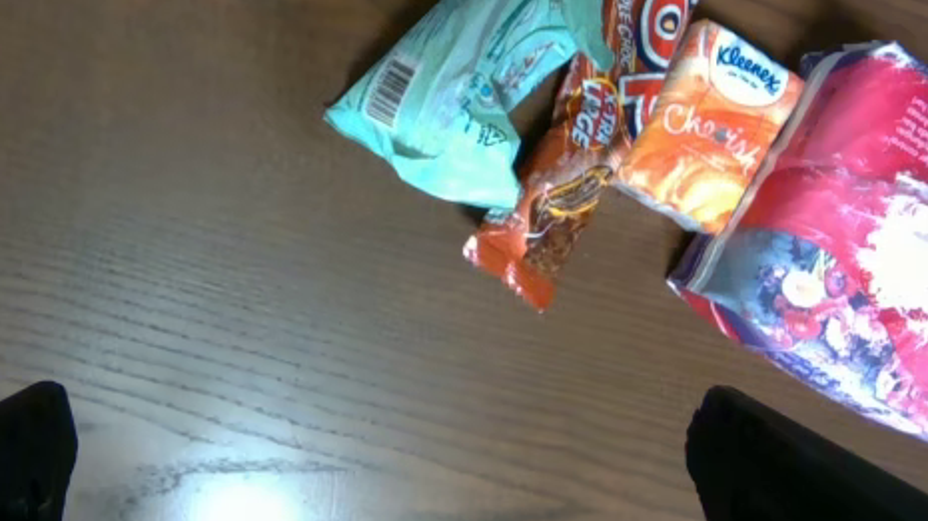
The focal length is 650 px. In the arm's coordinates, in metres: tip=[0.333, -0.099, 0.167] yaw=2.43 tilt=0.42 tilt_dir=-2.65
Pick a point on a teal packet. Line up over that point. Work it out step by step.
Teal packet: pixel (473, 84)
Spot straight below the gripper: (309, 246)
Offset right in the image ≈ 0.054 m
Offset up in the image ≈ 0.063 m
Image right, in the arm's axes = (cos(yaw), sin(yaw)) = (cos(2.43), sin(2.43)) = (-0.757, 0.653)
Image up, in the arm's axes = (-sin(yaw), cos(yaw)) = (-0.653, -0.757)
Move = offset right × image right + offset up × image up = 0.054 × (-0.757, 0.653) + 0.063 × (-0.653, -0.757) = (-0.082, -0.012) m
New position = tip + move = (0.333, -0.099) + (-0.082, -0.012) = (0.251, -0.111) m
Distance to move = √((-0.082)² + (-0.012)²) = 0.083 m
Lined up to begin with (within 0.02 m)? 0.083 ≥ 0.02, so no
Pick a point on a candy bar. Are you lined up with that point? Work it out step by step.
Candy bar: pixel (611, 92)
Spot straight below the gripper: (309, 246)
Offset right in the image ≈ 0.112 m
Offset up in the image ≈ 0.063 m
Image right, in the arm's axes = (cos(yaw), sin(yaw)) = (cos(2.43), sin(2.43)) = (-0.757, 0.653)
Image up, in the arm's axes = (-sin(yaw), cos(yaw)) = (-0.653, -0.757)
Move = offset right × image right + offset up × image up = 0.112 × (-0.757, 0.653) + 0.063 × (-0.653, -0.757) = (-0.126, 0.025) m
New position = tip + move = (0.333, -0.099) + (-0.126, 0.025) = (0.207, -0.074) m
Distance to move = √((-0.126)² + 0.025²) = 0.128 m
Lined up (within 0.02 m)? 0.128 ≥ 0.02, so no
